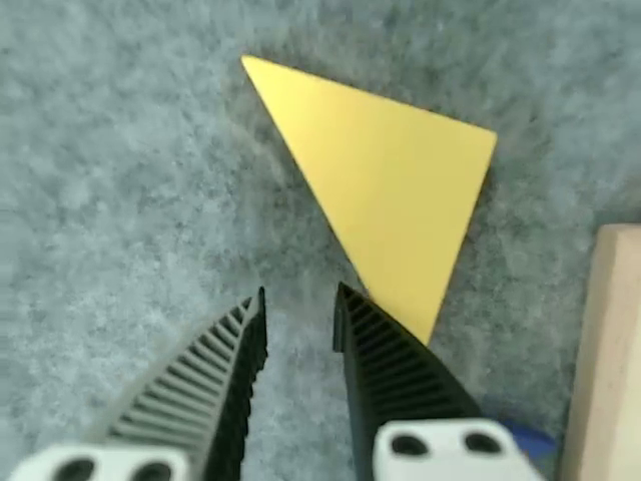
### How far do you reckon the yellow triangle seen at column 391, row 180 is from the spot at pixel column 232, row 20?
Around 6.0 cm

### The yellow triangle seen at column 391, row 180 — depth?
Around 12.1 cm

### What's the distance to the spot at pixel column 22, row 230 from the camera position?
Around 12.7 cm

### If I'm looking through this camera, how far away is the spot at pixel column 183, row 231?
Around 12.9 cm

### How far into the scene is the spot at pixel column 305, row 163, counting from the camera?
Around 12.1 cm

